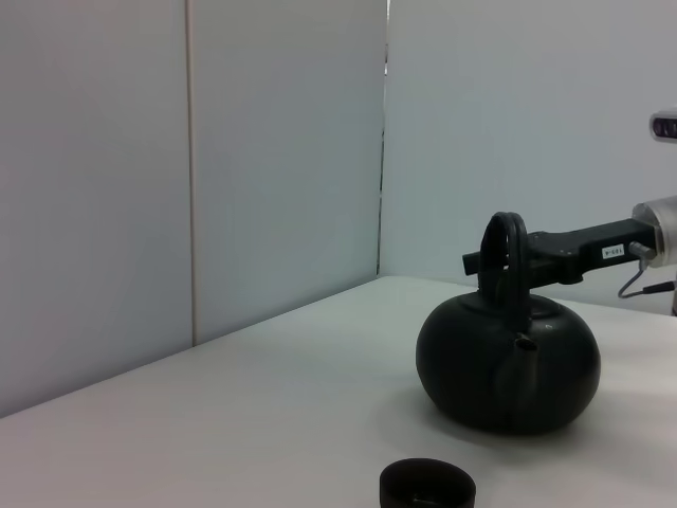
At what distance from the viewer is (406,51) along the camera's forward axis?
904mm

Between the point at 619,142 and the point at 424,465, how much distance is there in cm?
57.6

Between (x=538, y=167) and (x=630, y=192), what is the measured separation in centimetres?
11.3

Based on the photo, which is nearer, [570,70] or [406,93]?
[570,70]

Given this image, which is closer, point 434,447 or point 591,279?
point 434,447

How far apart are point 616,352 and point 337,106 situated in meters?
0.436

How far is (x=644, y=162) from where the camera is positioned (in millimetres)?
780

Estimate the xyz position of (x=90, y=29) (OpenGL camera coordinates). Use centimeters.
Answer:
(-18.9, 17.8, -51.0)

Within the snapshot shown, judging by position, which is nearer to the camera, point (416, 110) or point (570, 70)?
point (570, 70)

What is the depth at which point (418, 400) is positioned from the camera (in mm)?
523

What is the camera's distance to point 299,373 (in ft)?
1.907

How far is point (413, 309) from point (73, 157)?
17.27 inches

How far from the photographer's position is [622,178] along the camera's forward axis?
2.607 feet

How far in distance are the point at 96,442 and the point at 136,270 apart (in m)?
0.175

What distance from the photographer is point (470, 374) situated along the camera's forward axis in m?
0.450

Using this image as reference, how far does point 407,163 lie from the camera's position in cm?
92.9

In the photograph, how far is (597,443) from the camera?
45.6cm

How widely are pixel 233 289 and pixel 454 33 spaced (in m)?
0.463

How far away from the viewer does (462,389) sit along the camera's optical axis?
45.6 centimetres

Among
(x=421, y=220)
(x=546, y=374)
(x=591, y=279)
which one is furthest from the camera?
(x=421, y=220)

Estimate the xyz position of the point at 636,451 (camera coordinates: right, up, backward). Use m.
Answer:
(0.209, -0.134, -0.446)

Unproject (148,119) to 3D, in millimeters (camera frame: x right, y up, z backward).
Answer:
(-160, 121, -569)

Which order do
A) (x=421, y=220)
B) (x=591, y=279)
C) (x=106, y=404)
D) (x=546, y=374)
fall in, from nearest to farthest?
1. (x=546, y=374)
2. (x=106, y=404)
3. (x=591, y=279)
4. (x=421, y=220)
